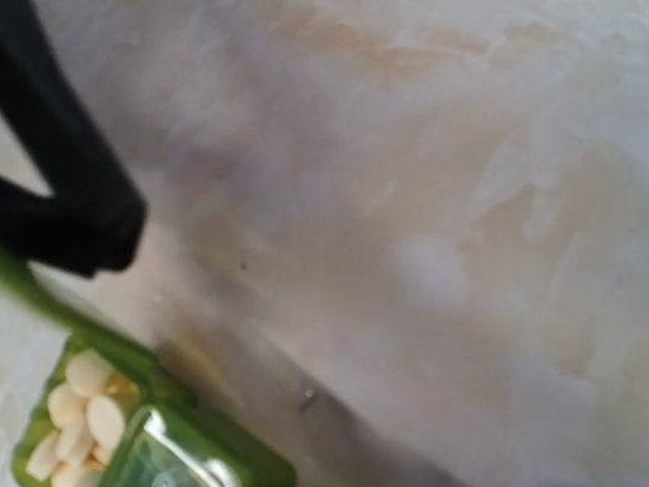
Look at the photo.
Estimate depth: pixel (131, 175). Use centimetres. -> about 16.8 centimetres
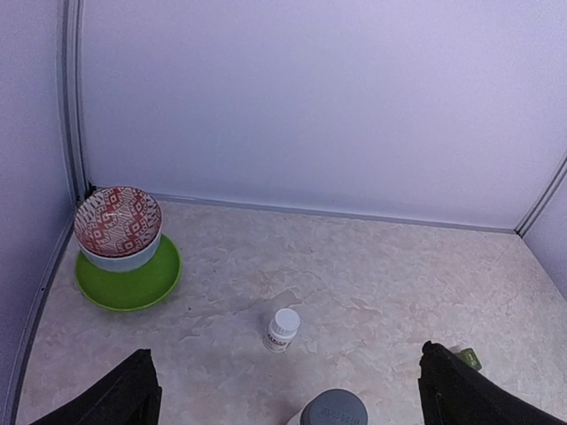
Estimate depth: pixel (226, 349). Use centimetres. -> about 34.7 centimetres
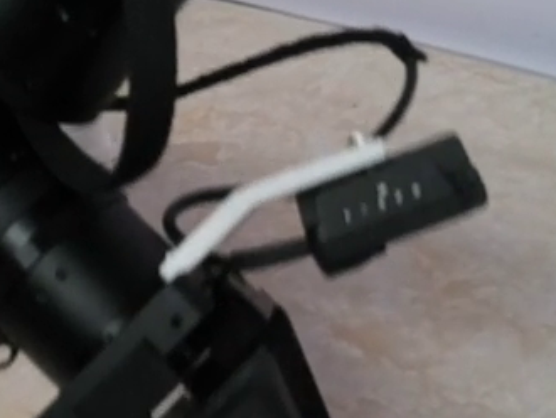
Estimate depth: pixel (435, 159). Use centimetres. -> about 24.7 centimetres
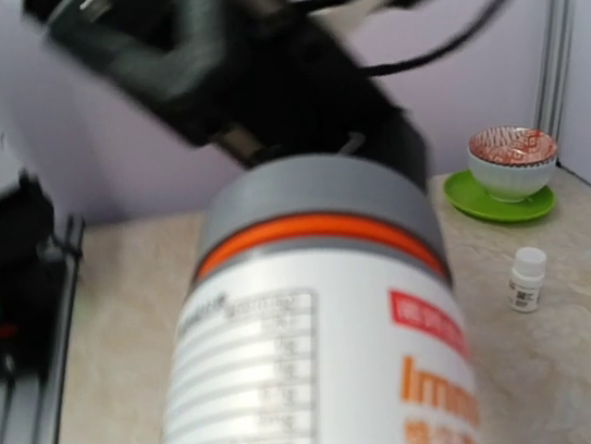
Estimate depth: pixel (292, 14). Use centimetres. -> about 19.2 centimetres
